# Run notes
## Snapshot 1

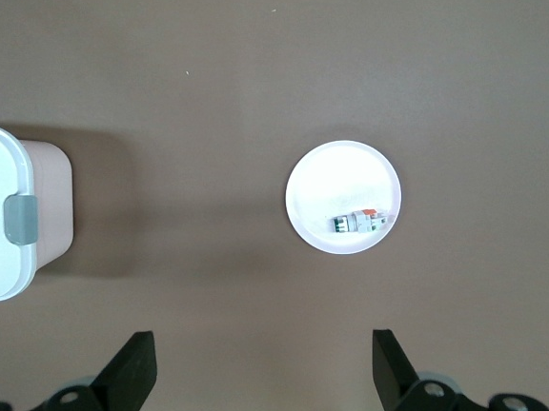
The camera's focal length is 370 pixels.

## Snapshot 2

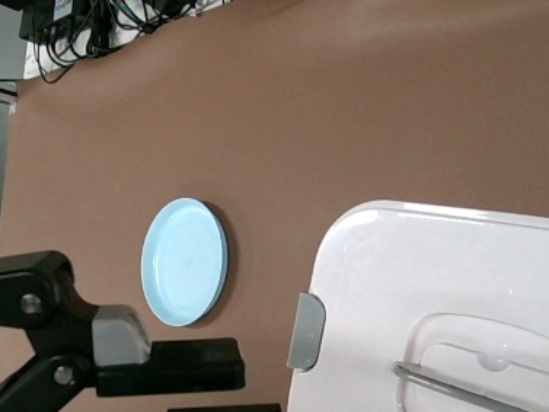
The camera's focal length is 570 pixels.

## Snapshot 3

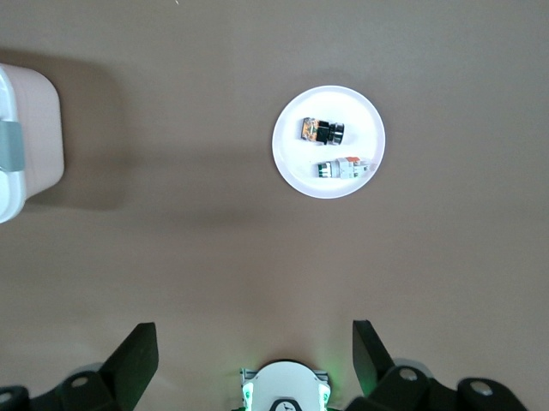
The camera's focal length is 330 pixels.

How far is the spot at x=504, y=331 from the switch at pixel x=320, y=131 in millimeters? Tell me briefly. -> 555 mm or so.
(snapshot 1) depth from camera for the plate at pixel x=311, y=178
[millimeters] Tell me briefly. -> 595 mm or so.
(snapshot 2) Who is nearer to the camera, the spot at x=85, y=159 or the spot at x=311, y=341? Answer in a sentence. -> I'd say the spot at x=311, y=341.
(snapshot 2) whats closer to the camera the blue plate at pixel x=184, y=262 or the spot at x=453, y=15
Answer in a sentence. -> The spot at x=453, y=15 is in front.
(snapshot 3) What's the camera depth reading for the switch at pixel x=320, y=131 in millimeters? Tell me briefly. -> Maybe 522 mm.
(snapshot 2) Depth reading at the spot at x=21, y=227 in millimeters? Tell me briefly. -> About 1201 mm from the camera.
